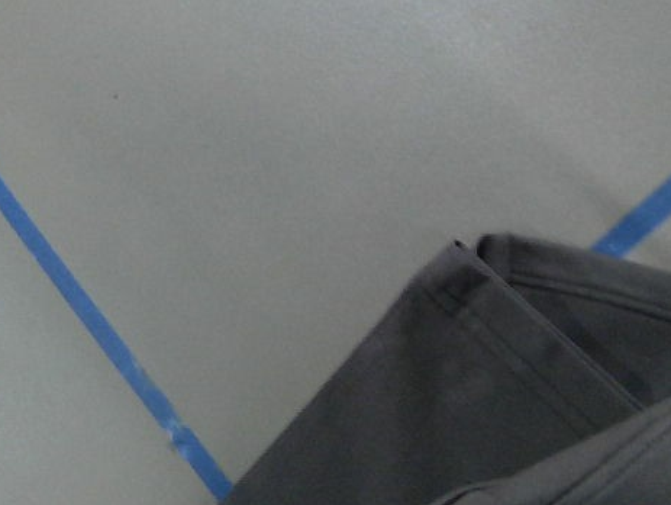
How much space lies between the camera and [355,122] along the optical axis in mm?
264

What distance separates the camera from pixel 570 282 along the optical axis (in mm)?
238

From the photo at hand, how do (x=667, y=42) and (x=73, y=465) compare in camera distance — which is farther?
(x=73, y=465)

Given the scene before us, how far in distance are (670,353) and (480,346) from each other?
64 millimetres

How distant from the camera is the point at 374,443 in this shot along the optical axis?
0.260 meters

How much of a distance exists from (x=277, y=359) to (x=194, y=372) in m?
0.038

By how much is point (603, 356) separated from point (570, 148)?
7.4cm

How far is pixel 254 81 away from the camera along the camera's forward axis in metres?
0.278

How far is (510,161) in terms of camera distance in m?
0.243

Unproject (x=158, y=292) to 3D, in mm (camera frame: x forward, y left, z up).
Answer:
(293, 76, -17)

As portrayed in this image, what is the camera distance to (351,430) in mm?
264

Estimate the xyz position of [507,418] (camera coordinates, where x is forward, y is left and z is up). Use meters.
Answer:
(0.244, -0.063, -0.060)

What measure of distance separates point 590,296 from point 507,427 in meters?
0.056

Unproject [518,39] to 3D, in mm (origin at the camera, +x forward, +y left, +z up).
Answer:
(242, -67, 78)

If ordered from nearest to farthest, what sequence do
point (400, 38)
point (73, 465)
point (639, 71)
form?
point (639, 71) < point (400, 38) < point (73, 465)

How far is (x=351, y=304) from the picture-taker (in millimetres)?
265

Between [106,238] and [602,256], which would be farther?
[106,238]

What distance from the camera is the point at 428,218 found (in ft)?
0.836

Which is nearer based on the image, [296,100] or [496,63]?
[496,63]

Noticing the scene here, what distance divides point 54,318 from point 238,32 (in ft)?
0.502

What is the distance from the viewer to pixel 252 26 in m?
0.278

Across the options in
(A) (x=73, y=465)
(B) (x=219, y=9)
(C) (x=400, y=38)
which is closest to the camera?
(C) (x=400, y=38)

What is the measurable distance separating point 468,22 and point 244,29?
94mm
